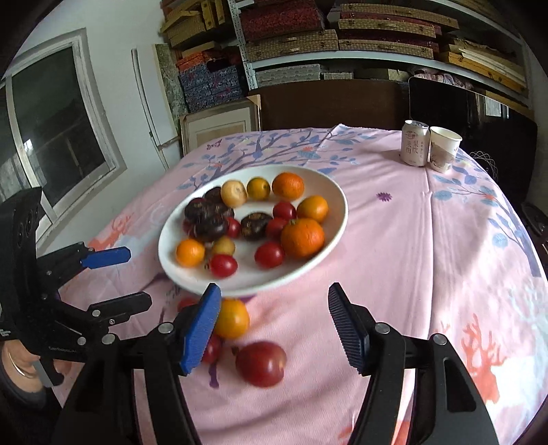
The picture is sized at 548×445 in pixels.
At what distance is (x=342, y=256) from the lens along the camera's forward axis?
23.4 cm

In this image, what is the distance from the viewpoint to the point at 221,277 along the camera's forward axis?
0.221 metres

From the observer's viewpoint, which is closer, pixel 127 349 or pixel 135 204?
pixel 127 349

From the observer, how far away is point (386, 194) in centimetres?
30.5

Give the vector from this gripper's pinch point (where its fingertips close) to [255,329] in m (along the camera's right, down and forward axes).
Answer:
(-0.021, 0.055, 0.059)

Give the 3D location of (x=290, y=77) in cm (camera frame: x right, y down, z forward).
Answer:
(8.6, -92.9, 100.3)

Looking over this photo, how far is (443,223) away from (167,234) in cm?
39.9

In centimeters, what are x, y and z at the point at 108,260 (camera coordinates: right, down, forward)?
(-18.4, 3.0, 17.6)

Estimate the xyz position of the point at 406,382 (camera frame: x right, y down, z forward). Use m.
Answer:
(0.107, 0.123, 0.116)

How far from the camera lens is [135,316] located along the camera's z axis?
0.701 ft

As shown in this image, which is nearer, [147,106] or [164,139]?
[147,106]

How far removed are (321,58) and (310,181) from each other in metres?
1.038

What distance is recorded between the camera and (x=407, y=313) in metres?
0.163

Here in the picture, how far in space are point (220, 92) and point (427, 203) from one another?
1.489 metres

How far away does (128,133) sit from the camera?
3.359 feet

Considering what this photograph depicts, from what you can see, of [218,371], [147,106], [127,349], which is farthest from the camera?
[147,106]

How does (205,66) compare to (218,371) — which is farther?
(205,66)

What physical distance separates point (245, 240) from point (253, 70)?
1271 mm

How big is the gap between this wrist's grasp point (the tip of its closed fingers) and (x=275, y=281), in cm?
5.2

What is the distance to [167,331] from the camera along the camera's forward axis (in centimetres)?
7.1

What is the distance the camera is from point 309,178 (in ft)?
1.050

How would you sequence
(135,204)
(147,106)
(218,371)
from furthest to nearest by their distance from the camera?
(147,106)
(135,204)
(218,371)

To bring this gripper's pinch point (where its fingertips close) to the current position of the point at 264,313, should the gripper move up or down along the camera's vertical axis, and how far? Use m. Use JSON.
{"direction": "down", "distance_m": 0.043}

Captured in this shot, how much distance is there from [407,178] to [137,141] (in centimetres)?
151.1

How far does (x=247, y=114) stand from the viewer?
114.2cm

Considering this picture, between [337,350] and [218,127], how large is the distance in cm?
142.4

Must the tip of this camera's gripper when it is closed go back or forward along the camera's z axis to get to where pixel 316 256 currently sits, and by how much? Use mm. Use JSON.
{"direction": "forward", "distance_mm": 62}
